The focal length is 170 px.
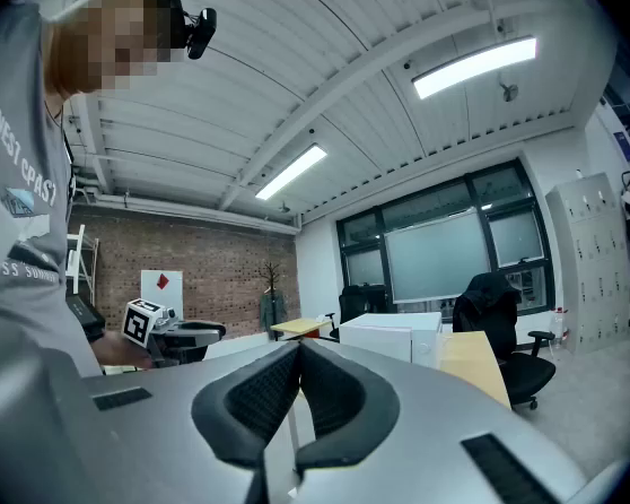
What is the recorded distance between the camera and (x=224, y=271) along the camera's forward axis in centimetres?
292.2

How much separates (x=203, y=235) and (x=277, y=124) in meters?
2.29

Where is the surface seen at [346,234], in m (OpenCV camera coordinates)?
(0.716, -0.403, 3.897)

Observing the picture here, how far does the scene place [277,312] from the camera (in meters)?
3.29

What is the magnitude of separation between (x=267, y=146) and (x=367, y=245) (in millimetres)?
2545

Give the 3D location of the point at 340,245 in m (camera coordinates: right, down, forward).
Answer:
(0.568, -0.139, 3.794)

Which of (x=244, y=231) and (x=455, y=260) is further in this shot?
(x=244, y=231)

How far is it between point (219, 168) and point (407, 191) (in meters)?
3.10

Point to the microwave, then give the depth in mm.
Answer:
(391,337), 652 mm

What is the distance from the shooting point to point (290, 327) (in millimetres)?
2061

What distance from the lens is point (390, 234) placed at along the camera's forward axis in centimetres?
315.2

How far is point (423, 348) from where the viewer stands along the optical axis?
0.56 metres

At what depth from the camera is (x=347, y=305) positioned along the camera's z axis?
9.792 ft

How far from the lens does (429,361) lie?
539 millimetres

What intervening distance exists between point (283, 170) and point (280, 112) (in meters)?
0.64

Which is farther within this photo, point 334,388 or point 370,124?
point 370,124

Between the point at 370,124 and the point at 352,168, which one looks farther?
the point at 352,168

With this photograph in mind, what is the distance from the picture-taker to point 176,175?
77.56 inches
